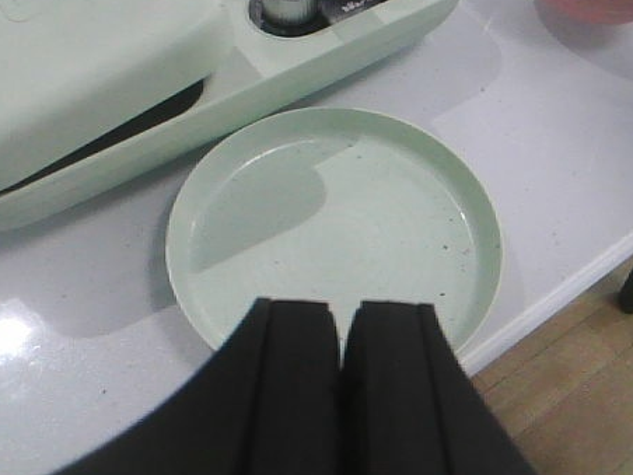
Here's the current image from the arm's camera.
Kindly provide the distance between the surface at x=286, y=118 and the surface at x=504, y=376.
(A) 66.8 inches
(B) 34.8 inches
B
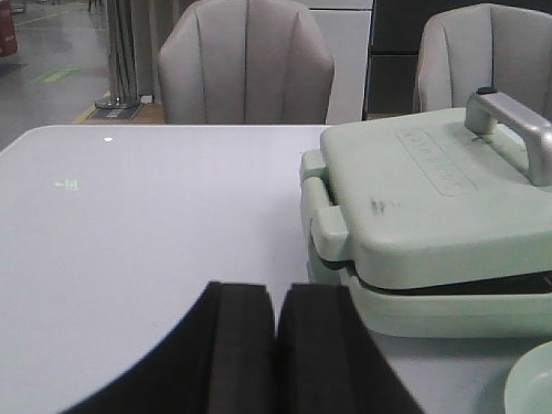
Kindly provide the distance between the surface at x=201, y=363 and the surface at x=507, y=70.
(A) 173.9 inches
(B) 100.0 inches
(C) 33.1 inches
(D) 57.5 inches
D
